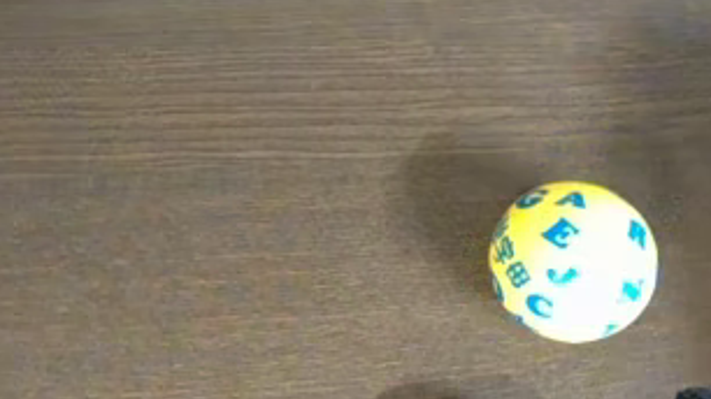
Prompt: For this photo, is the point at (630, 256) or the point at (633, 114) closer to the camera?
Response: The point at (630, 256)

Prompt: How far do you reckon the point at (38, 247) is from the point at (493, 131)?
Response: 8.9 inches

Prompt: What's the distance from my viewpoint to the point at (89, 309)?
Response: 13.5 inches

Prompt: Depth estimate for the point at (38, 247), please.
Response: 13.7 inches

